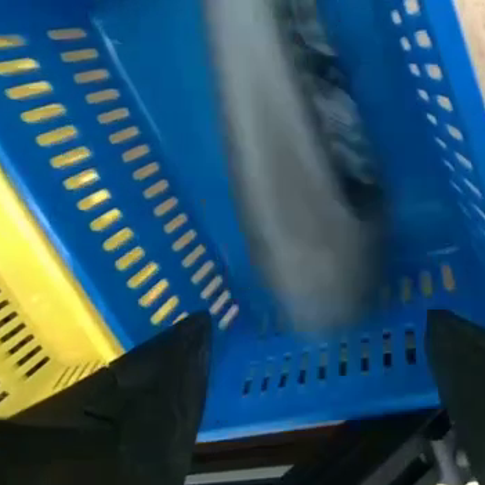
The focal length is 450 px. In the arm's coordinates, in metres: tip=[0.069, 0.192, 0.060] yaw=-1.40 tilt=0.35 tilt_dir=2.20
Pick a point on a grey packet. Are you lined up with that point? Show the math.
Grey packet: pixel (293, 180)
Spot straight below the gripper: (347, 251)
Offset right in the image ≈ -0.017 m
Offset up in the image ≈ 0.022 m
Image right, in the arm's axes = (cos(yaw), sin(yaw)) = (cos(-1.40), sin(-1.40)) = (0.170, -0.985)
Image up, in the arm's axes = (-sin(yaw), cos(yaw)) = (0.985, 0.170)
Move = offset right × image right + offset up × image up = -0.017 × (0.170, -0.985) + 0.022 × (0.985, 0.170) = (0.019, 0.020) m
New position = tip + move = (0.069, 0.192) + (0.019, 0.020) = (0.088, 0.212) m
Length of the move = √(0.019² + 0.020²) = 0.028 m
Lined up (within 0.02 m)? 0.028 ≥ 0.02, so no
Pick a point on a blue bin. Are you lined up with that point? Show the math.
Blue bin: pixel (437, 249)
Spot straight below the gripper: (347, 251)
Offset right in the image ≈ 0.028 m
Offset up in the image ≈ -0.004 m
Image right, in the arm's axes = (cos(yaw), sin(yaw)) = (cos(-1.40), sin(-1.40)) = (0.170, -0.985)
Image up, in the arm's axes = (-sin(yaw), cos(yaw)) = (0.985, 0.170)
Move = offset right × image right + offset up × image up = 0.028 × (0.170, -0.985) + (-0.004) × (0.985, 0.170) = (0.001, -0.028) m
New position = tip + move = (0.069, 0.192) + (0.001, -0.028) = (0.070, 0.164) m
Length of the move = √(0.001² + (-0.028)²) = 0.028 m
Lined up (within 0.02 m)? 0.028 ≥ 0.02, so no
